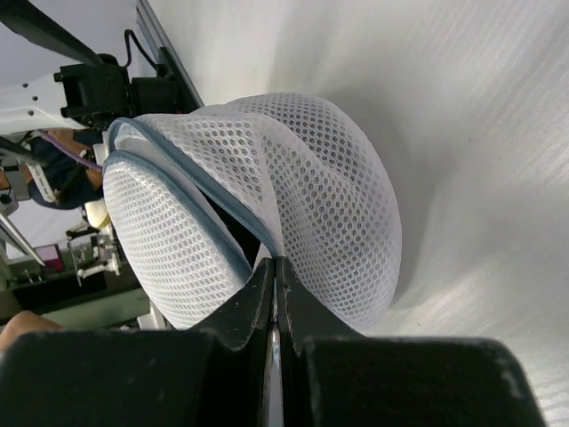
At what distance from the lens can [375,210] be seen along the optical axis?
0.584ft

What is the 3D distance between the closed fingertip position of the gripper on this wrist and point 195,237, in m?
0.041

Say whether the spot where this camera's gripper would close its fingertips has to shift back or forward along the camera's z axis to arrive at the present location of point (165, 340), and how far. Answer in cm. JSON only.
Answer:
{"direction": "back", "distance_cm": 11.5}

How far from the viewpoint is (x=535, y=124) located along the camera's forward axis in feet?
0.441

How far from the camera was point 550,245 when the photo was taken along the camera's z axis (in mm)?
138

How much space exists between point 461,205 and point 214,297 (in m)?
0.127

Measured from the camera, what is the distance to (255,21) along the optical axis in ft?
1.002

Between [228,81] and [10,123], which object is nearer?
[228,81]

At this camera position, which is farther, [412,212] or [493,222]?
[412,212]

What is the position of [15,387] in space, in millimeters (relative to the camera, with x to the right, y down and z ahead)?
(-24, 15, 31)

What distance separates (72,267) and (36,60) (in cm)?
339.4

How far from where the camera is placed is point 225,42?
367 mm

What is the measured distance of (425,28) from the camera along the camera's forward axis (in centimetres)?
16.7

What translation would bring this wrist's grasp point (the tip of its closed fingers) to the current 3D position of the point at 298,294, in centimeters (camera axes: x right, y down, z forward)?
(0.8, 0.2, -4.9)

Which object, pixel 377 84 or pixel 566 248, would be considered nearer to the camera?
pixel 566 248

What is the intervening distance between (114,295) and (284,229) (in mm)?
6535

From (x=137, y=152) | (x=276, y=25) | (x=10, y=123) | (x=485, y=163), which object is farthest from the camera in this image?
(x=10, y=123)

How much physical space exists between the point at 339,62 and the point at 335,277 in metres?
0.139

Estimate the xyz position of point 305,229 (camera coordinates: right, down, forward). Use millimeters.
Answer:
(10, 6, 163)

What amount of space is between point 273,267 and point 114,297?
6.558 meters

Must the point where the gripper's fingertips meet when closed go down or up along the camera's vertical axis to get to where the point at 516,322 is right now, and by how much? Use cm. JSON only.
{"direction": "down", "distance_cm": 2.8}

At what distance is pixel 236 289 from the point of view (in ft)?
0.512

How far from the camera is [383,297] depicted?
19.2 cm

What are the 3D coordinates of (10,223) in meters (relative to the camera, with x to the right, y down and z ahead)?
(-0.599, 0.016, 0.752)

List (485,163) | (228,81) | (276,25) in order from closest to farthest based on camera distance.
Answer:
(485,163), (276,25), (228,81)

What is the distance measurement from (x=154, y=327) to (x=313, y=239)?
40.12 inches

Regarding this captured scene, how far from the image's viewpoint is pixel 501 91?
0.467 ft
